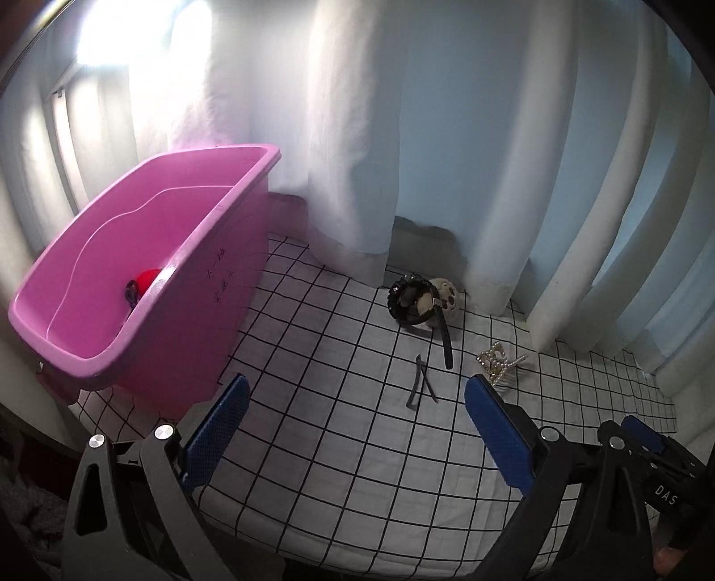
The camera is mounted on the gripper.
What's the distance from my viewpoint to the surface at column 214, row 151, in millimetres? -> 322
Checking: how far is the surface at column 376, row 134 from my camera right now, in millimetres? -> 248
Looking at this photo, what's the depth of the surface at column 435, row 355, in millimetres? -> 351
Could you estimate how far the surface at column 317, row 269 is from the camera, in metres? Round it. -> 0.44
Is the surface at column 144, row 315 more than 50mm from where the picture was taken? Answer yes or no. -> Yes.
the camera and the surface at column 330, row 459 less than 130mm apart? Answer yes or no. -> No.
